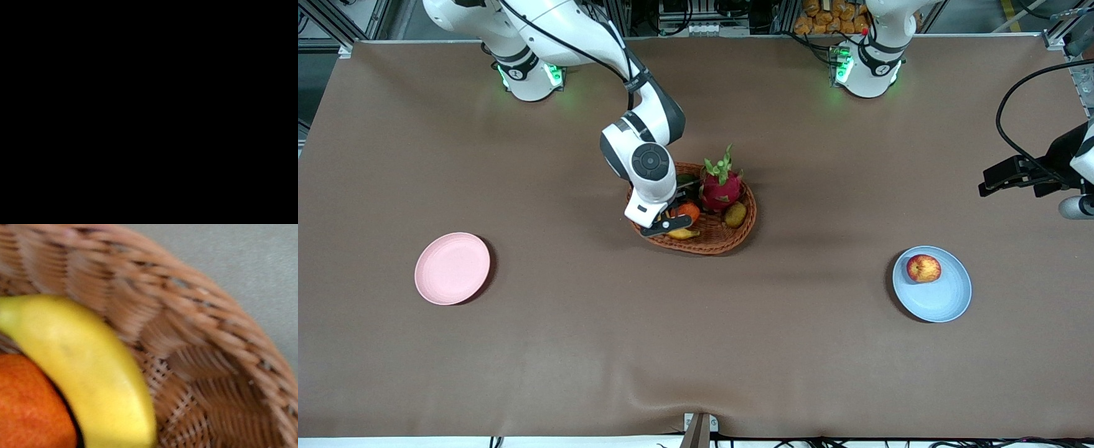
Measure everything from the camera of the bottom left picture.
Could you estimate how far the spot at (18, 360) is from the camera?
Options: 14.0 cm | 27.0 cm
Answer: 14.0 cm
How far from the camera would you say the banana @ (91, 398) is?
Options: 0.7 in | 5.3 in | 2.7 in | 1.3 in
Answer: 5.3 in
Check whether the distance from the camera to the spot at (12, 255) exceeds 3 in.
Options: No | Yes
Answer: Yes
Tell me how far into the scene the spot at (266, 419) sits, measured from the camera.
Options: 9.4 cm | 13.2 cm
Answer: 13.2 cm
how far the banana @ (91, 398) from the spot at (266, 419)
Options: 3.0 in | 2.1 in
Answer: 3.0 in
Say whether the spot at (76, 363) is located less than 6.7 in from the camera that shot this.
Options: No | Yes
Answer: Yes
